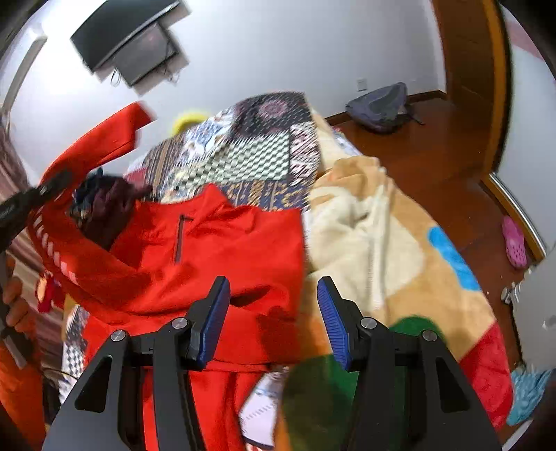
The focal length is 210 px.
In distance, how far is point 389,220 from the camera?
0.777ft

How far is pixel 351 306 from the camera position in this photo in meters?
0.09

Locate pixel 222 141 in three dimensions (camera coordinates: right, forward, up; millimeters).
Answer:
(-134, 553, 247)

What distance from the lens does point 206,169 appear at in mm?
519

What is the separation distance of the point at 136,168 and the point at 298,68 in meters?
1.15

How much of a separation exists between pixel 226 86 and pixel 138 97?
62.2cm

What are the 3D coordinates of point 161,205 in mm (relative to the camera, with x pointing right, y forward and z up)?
(-237, 420, 52)

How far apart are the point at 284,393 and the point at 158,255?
35.4 centimetres

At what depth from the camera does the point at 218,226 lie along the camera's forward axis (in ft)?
1.21

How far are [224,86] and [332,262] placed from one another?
4.540ft

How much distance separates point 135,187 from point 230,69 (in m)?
1.13

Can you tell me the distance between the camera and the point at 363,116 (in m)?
1.08

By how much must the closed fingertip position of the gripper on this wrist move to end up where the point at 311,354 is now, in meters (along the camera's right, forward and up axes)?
(0.030, 0.013, -0.060)

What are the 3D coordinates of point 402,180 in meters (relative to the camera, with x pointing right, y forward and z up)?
(0.662, 0.912, 0.249)

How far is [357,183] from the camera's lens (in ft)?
0.95

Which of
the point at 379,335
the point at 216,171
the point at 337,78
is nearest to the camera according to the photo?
the point at 379,335

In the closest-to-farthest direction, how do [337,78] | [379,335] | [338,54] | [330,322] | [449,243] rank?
[379,335], [330,322], [449,243], [338,54], [337,78]

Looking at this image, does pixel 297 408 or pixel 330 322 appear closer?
pixel 330 322

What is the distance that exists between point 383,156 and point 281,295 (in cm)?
117.3

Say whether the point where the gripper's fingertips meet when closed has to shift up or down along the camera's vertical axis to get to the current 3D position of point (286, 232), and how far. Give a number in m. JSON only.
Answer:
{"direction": "up", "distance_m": 0.033}

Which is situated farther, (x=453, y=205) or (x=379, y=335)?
(x=453, y=205)

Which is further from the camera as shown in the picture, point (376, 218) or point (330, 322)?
point (376, 218)

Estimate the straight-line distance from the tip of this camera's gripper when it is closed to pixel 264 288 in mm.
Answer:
52

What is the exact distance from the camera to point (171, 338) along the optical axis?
0.216 ft

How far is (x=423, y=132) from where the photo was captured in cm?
103.8

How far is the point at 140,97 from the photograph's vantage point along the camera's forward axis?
104.0 cm

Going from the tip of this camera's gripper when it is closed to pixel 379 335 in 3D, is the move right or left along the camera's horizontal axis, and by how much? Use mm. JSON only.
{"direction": "right", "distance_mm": 40}
